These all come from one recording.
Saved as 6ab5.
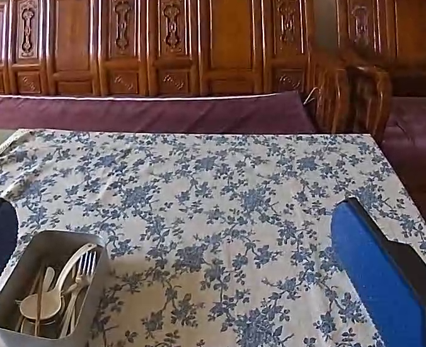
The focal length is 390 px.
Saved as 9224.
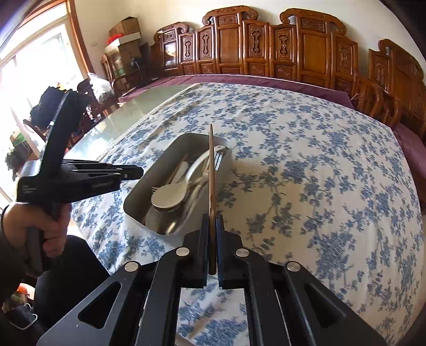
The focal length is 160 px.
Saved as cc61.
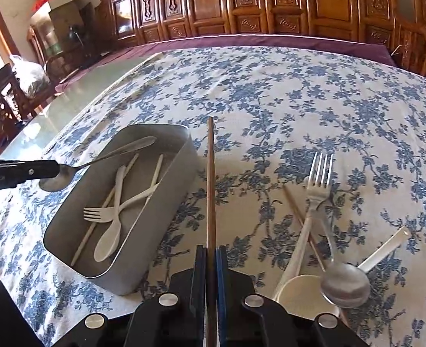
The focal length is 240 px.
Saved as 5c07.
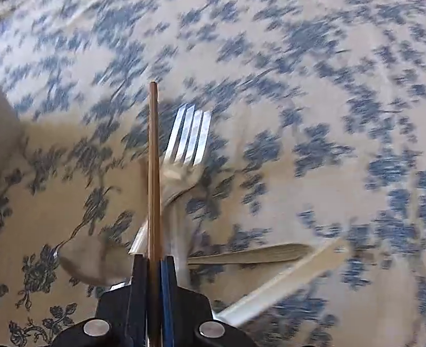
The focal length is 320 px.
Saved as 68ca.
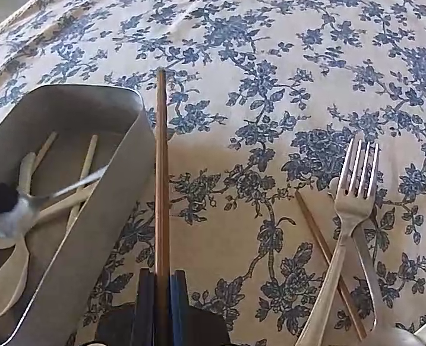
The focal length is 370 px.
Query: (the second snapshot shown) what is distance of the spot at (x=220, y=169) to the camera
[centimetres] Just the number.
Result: 26.3
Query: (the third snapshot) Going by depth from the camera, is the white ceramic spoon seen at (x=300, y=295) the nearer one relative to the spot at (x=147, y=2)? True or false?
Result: true
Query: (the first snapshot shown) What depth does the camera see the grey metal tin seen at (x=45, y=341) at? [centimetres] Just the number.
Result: 40.0
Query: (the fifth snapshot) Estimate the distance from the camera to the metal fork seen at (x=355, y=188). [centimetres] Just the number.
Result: 24.8
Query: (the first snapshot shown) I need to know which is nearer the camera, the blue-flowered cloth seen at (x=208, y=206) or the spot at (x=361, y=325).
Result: spot at (x=361, y=325)
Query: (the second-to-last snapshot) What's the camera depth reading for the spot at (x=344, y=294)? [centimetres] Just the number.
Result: 16.6
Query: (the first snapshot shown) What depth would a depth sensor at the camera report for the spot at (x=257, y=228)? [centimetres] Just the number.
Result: 67.8
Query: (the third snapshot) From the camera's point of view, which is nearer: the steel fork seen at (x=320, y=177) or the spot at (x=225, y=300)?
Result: spot at (x=225, y=300)
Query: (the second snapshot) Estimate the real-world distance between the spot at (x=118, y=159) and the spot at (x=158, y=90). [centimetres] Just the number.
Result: 61.4
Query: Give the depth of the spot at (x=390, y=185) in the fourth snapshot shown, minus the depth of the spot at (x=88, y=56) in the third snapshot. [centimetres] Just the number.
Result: -132.5
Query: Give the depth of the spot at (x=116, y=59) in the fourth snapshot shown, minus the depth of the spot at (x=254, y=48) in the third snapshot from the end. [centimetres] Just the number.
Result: -30.7
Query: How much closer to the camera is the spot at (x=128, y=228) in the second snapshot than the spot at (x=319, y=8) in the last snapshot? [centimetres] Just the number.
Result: 16.2
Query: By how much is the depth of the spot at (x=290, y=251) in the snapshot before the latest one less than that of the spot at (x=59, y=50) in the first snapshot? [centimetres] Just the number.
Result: 141.3
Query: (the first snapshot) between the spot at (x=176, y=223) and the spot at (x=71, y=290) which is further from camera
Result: spot at (x=176, y=223)
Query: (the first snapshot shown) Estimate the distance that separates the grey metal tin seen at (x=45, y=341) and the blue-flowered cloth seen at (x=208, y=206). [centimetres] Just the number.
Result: 40.6
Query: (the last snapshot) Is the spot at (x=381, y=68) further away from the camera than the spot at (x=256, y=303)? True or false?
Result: true
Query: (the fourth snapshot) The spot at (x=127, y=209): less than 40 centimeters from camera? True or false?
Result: true
